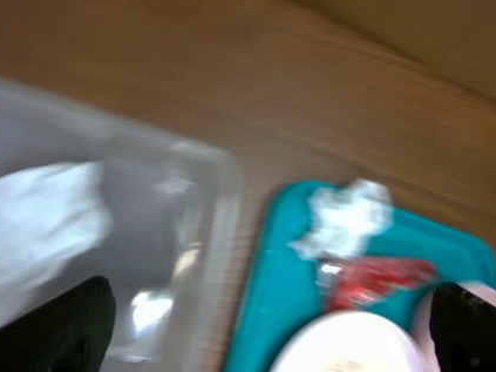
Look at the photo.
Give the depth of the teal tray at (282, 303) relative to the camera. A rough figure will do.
Looking through the camera, the teal tray is about 37 cm away.
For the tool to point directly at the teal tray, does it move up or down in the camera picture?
Going by the hand-eye camera, the hand must shift toward the teal tray down.
